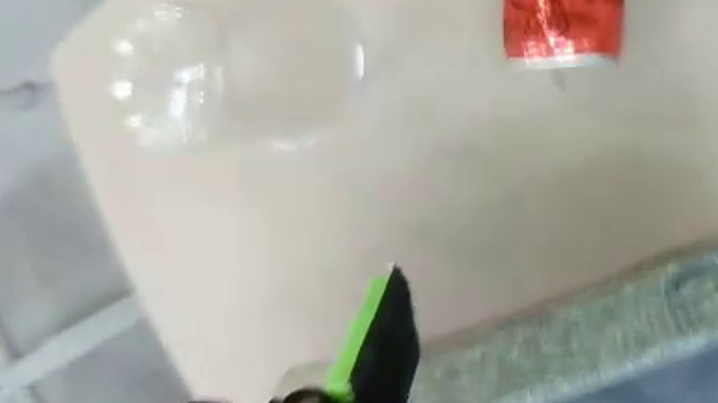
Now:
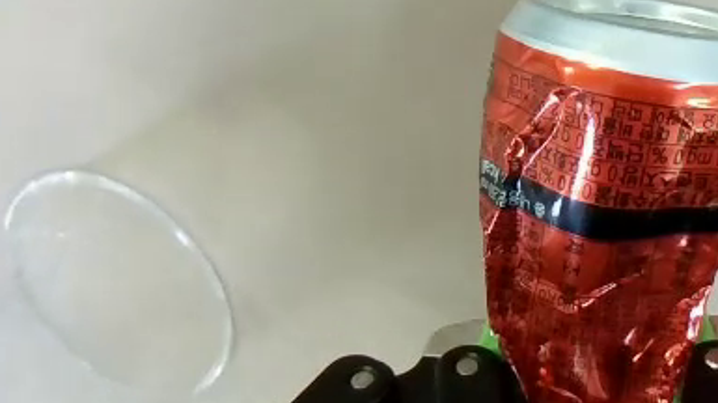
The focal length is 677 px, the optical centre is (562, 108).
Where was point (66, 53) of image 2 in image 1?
out of view
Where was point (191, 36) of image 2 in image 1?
out of view
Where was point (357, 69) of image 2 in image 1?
out of view
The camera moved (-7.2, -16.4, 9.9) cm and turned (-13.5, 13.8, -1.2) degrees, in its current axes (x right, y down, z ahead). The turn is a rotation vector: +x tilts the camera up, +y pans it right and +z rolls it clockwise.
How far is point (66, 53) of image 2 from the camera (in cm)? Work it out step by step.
Match in image 1: out of view, so can't triangulate
Estimated depth ≈ 15.2 cm
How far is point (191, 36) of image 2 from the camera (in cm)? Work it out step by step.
Match in image 1: out of view, so can't triangulate
Estimated depth ≈ 15.5 cm
